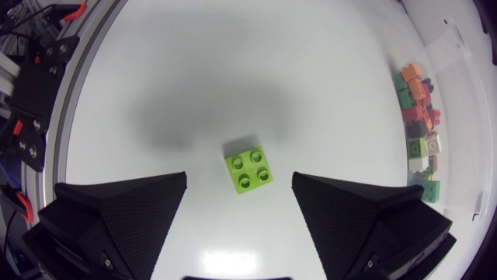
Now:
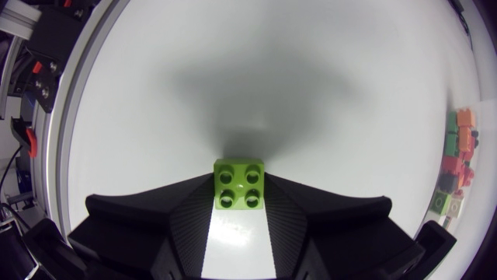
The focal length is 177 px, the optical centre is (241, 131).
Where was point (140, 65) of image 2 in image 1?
[121, 113]
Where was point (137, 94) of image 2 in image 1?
[124, 138]
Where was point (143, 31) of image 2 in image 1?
[115, 82]
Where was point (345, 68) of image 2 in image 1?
[290, 73]
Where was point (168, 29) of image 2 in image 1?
[138, 76]
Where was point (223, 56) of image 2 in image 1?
[190, 90]
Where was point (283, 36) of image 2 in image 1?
[234, 62]
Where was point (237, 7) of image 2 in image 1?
[191, 47]
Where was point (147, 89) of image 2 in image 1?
[132, 131]
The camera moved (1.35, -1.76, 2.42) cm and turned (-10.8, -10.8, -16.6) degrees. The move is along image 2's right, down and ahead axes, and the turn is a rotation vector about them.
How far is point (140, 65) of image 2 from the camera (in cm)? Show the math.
In image 1: (121, 113)
Lens distortion: too large to triangulate
Depth ≈ 13.7 cm
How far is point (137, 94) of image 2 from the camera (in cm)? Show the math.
In image 1: (124, 138)
Lens distortion: too large to triangulate
Depth ≈ 13.8 cm
